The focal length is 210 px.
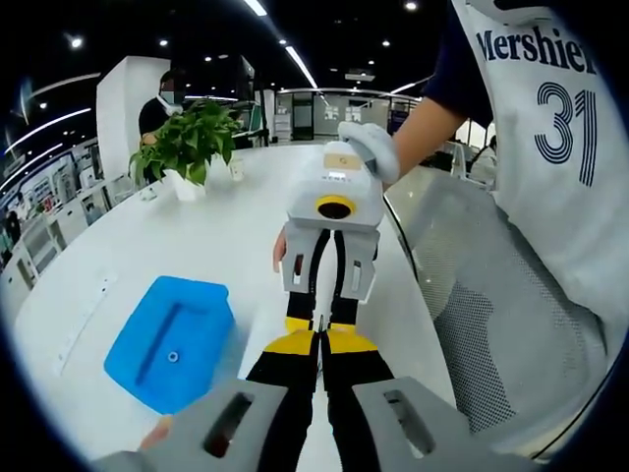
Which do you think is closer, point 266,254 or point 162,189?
point 266,254

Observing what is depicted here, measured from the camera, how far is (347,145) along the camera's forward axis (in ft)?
0.481

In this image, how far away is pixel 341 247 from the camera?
185mm

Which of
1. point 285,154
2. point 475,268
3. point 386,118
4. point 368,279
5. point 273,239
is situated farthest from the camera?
point 386,118

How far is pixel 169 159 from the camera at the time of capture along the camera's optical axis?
456 millimetres

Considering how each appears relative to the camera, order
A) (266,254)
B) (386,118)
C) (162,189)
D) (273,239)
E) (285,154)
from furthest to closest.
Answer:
1. (386,118)
2. (285,154)
3. (162,189)
4. (273,239)
5. (266,254)

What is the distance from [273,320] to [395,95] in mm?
6642

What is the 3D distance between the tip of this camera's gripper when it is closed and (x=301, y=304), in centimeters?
5.5

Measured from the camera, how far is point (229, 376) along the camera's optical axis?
17.3 cm

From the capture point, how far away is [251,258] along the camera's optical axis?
0.353 metres

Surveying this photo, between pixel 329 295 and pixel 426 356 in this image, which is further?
pixel 329 295

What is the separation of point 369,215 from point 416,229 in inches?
10.94

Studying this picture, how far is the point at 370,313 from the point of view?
252 mm

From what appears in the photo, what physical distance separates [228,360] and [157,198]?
0.802m

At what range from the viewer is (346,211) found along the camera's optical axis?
14.3 centimetres

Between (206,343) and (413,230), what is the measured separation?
0.394 m

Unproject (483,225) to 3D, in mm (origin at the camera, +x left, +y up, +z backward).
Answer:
(-251, 18, -238)

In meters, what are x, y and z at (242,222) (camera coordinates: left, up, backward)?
(0.175, 0.035, -0.466)

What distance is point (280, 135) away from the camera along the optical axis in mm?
5631

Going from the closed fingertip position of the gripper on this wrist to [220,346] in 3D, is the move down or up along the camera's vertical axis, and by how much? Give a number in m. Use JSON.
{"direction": "down", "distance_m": 0.068}

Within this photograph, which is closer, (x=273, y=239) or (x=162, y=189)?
(x=273, y=239)

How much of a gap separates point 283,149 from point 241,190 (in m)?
0.921

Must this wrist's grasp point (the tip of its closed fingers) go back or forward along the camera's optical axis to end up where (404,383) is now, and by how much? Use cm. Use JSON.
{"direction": "back", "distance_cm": 6.3}

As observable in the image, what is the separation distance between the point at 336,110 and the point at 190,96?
4.048 m

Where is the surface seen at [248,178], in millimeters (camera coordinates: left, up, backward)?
(281, 242, -793)

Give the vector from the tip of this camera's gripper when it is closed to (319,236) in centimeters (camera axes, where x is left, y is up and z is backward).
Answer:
(0.1, 5.9, -6.8)

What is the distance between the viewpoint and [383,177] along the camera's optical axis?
0.500 ft
